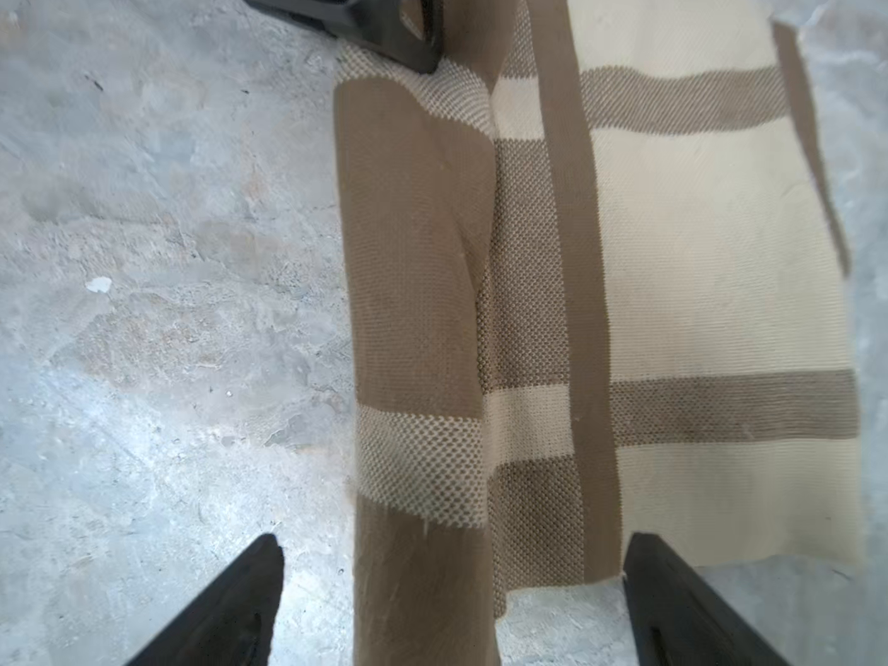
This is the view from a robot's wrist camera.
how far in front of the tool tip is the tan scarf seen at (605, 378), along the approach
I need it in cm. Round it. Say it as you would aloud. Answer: Twelve centimetres.
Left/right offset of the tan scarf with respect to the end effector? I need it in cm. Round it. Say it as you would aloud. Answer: Right: seven centimetres.
